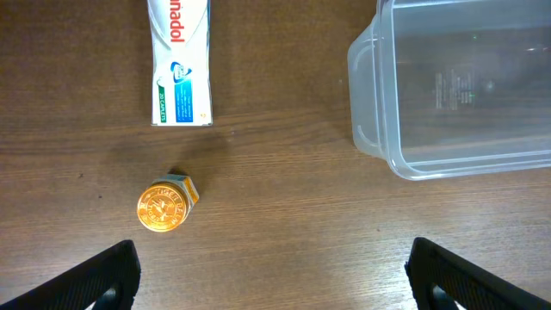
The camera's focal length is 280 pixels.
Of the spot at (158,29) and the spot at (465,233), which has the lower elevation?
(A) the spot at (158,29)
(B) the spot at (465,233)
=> (B)
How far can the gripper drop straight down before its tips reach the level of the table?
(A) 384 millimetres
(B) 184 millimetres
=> (B)
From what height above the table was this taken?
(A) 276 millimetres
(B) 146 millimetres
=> (A)
